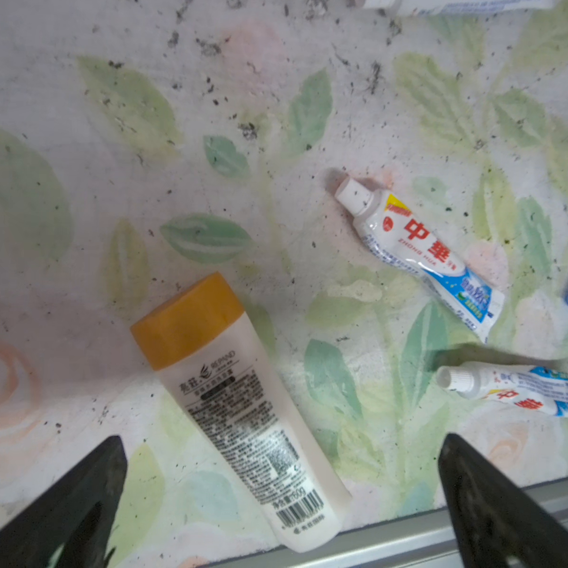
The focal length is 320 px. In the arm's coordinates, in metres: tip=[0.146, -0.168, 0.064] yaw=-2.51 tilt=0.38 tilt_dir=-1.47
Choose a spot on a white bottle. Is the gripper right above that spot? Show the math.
White bottle: pixel (199, 344)
Spot straight below the gripper: (269, 396)
Offset right in the image ≈ -0.026 m
Offset up in the image ≈ 0.023 m
Image right, in the arm's axes = (cos(yaw), sin(yaw)) = (cos(-2.51), sin(-2.51)) = (-0.807, -0.590)
Image up, in the arm's axes = (-sin(yaw), cos(yaw)) = (0.590, -0.807)
Move = offset right × image right + offset up × image up = -0.026 × (-0.807, -0.590) + 0.023 × (0.590, -0.807) = (0.035, -0.003) m
Target = tip + move = (0.146, -0.168) + (0.035, -0.003) = (0.181, -0.171) m
Length of the move = √(0.035² + (-0.003)²) = 0.035 m
Lined up (within 0.02 m)? 0.035 ≥ 0.02, so no
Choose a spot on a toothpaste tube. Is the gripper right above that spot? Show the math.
Toothpaste tube: pixel (395, 235)
Spot straight below the gripper: (269, 396)
Offset right in the image ≈ 0.059 m
Offset up in the image ≈ 0.060 m
Image right, in the arm's axes = (cos(yaw), sin(yaw)) = (cos(-2.51), sin(-2.51)) = (-0.807, -0.590)
Image up, in the arm's axes = (-sin(yaw), cos(yaw)) = (0.590, -0.807)
Move = offset right × image right + offset up × image up = 0.059 × (-0.807, -0.590) + 0.060 × (0.590, -0.807) = (-0.012, -0.083) m
Target = tip + move = (0.146, -0.168) + (-0.012, -0.083) = (0.134, -0.251) m
Length of the move = √((-0.012)² + (-0.083)²) = 0.084 m
Lined up (within 0.02 m)? 0.084 ≥ 0.02, so no
